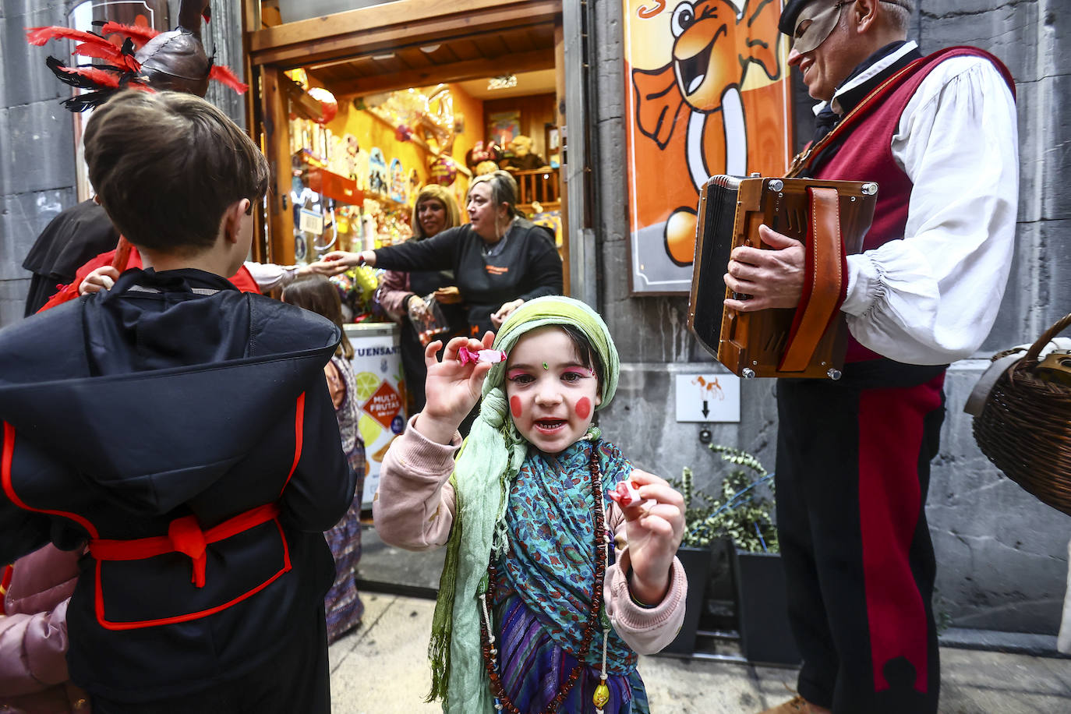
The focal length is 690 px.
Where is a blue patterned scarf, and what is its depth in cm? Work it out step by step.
Pixel: (561, 544)
Edges: (555, 456), (576, 655)
Apparent size = √((576 - 555)² + (655 - 456)²) = 200 px
True size ≈ 29.5 cm
Depth = focal length × true size / apparent size = 690 × 29.5 / 200 = 101.8 cm
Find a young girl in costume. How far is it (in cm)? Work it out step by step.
Pixel: (352, 445)
Edges: (320, 275), (349, 628)
Apparent size = √((349 - 320)² + (628 - 275)²) = 354 px
True size ≈ 99.2 cm
Depth = focal length × true size / apparent size = 690 × 99.2 / 354 = 193.4 cm
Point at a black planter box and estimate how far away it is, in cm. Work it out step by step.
Pixel: (764, 609)
Edges: (752, 553), (773, 664)
Apparent size = √((773 - 752)² + (664 - 553)²) = 113 px
True size ≈ 28.4 cm
Depth = focal length × true size / apparent size = 690 × 28.4 / 113 = 173.4 cm
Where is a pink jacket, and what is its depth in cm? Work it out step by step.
Pixel: (432, 519)
Edges: (380, 472), (680, 622)
Apparent size = √((680 - 380)² + (622 - 472)²) = 335 px
True size ≈ 44.3 cm
Depth = focal length × true size / apparent size = 690 × 44.3 / 335 = 91.2 cm
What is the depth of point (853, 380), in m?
1.169
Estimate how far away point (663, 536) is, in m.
0.847
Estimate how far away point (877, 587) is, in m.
1.169
